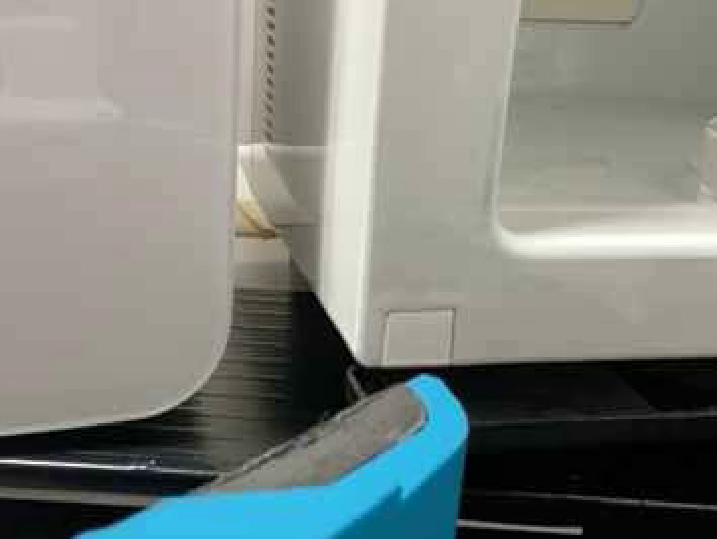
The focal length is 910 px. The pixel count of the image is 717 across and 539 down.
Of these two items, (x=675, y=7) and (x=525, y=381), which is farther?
(x=675, y=7)

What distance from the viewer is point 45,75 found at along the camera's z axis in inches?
9.19

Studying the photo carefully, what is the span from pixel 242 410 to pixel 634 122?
27.4 centimetres

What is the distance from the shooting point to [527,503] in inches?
10.11

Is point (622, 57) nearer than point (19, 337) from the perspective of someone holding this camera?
No

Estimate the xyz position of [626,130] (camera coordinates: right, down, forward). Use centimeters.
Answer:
(12.4, -6.4, 43.5)

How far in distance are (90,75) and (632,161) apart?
8.41 inches

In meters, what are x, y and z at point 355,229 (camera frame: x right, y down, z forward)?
(-0.001, -0.010, 0.242)

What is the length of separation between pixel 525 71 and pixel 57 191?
341 millimetres

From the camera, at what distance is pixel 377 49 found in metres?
0.22

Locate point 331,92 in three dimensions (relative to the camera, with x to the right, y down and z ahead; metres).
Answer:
(-0.008, -0.049, 0.253)

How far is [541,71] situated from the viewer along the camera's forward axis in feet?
1.72

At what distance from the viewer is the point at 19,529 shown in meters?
0.27

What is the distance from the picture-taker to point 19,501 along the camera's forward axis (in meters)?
0.27

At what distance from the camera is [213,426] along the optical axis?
28.4 centimetres

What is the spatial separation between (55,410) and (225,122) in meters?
0.10

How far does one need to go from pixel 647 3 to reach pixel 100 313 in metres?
0.38

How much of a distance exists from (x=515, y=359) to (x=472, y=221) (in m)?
0.04

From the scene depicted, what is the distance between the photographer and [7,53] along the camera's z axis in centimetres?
22.9

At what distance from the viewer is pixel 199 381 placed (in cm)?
27.7

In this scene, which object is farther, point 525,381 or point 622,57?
point 622,57
